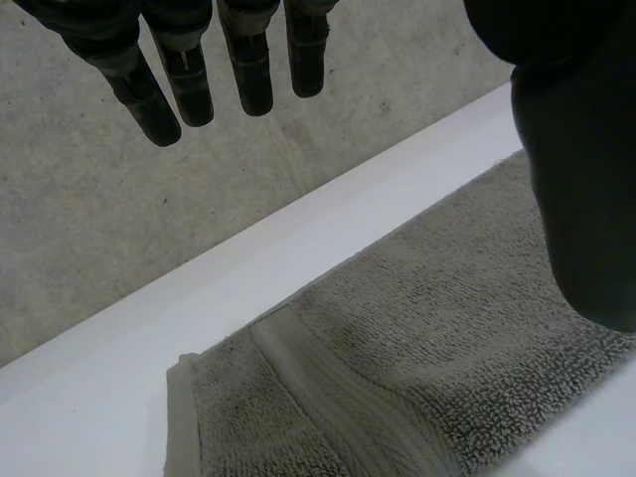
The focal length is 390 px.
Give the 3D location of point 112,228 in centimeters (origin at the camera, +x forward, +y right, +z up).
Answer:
(57.0, -30.3, 2.0)

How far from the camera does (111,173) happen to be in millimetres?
557

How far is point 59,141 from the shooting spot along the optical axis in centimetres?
52.5

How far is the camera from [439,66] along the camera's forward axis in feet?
2.468

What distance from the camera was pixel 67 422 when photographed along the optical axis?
0.358 metres

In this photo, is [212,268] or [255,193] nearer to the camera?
[212,268]

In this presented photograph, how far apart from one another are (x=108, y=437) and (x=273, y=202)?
422 mm

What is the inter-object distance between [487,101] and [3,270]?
0.852 meters

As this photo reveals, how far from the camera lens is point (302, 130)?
663 millimetres

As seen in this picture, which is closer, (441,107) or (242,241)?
(242,241)

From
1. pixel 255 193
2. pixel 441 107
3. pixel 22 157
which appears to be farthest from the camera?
pixel 441 107

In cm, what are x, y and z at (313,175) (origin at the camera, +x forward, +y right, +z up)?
(68.5, -1.0, 11.6)

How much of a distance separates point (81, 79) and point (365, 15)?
0.462 metres

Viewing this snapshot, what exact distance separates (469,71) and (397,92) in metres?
0.183

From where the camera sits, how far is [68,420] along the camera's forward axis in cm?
36.0

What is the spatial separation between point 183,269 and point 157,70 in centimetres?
29.2

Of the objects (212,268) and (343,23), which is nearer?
(212,268)

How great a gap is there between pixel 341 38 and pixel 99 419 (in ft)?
2.108

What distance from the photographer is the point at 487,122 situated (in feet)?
2.143

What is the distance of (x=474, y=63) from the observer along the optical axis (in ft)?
2.575

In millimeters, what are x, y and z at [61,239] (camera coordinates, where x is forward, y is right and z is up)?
(546, -364, 3)

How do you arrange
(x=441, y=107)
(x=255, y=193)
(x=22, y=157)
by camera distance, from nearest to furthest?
(x=22, y=157) < (x=255, y=193) < (x=441, y=107)

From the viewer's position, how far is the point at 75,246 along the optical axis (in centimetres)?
55.4
